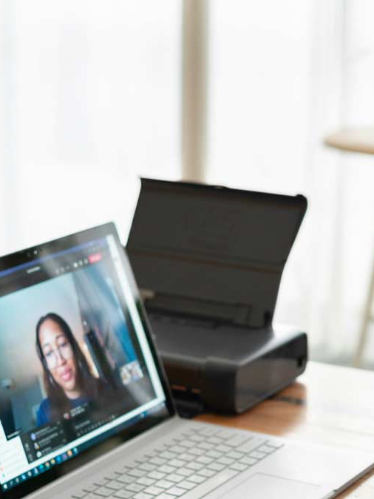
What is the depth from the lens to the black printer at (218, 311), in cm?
143.0
